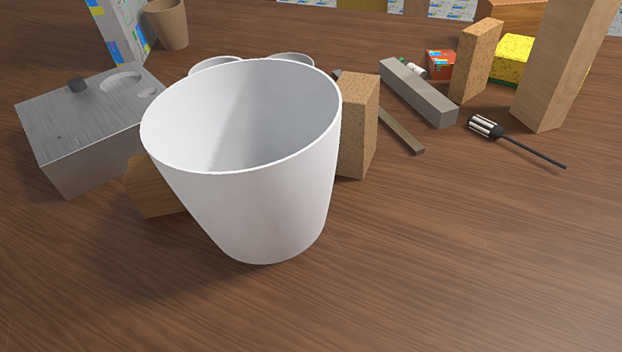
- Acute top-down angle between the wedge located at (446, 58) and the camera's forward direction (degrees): 12°
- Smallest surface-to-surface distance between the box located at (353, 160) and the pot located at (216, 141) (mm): 11 millimetres
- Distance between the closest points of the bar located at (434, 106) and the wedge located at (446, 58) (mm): 35 millimetres
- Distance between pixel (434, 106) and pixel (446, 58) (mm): 141 millimetres
